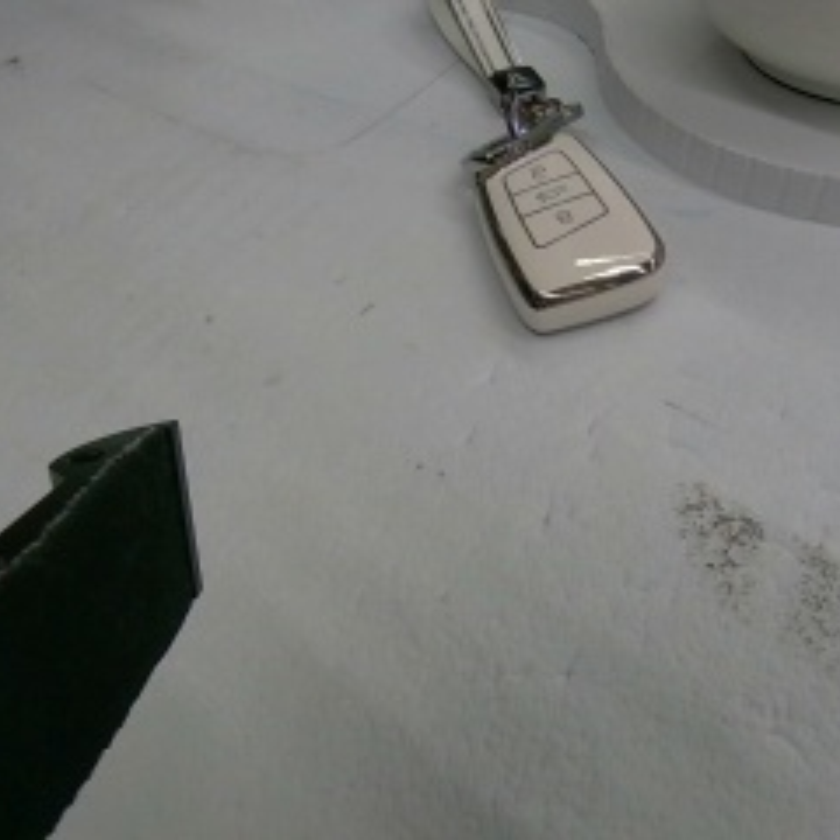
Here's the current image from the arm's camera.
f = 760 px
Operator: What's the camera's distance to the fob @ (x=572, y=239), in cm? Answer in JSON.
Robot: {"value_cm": 19.5}
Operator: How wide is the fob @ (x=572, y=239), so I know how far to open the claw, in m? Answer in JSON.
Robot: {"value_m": 0.039}
